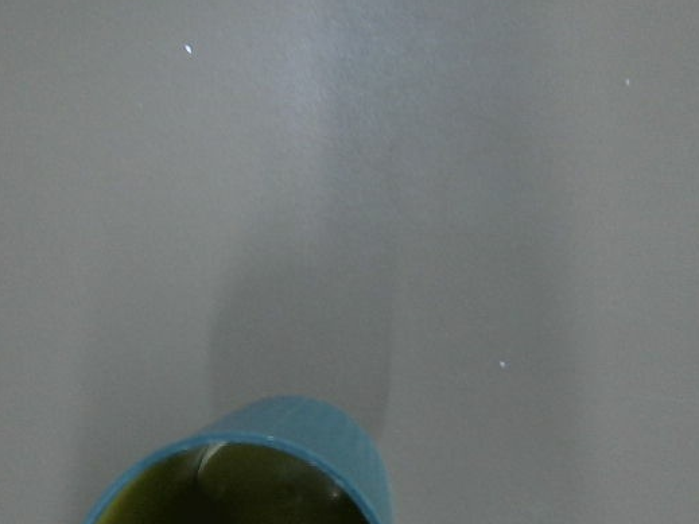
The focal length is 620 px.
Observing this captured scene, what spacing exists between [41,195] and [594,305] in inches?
10.79

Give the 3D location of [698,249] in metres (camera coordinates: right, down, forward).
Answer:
(0.173, -0.006, 0.312)

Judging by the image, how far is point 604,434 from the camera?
0.294 m

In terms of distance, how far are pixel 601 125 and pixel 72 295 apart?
276 mm

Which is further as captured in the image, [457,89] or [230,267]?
[457,89]

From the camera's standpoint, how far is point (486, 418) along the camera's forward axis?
0.293 m

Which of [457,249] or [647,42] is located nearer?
[457,249]

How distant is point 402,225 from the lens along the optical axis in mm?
307

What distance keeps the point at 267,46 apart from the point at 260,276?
12.0 cm

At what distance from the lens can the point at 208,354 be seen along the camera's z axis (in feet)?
0.957

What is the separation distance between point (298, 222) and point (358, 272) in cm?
3.8

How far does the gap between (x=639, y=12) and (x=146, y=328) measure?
0.302 m

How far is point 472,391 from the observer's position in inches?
11.61

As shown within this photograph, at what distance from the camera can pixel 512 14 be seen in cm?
32.8

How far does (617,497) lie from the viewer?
290 millimetres

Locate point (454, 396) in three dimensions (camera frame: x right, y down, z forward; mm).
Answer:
(49, 63, 294)

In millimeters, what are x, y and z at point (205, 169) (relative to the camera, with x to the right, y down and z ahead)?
(-71, -46, 307)

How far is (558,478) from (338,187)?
171mm

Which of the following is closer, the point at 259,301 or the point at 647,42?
the point at 259,301

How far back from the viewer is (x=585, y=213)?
12.29 inches

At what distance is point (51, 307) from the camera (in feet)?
0.957
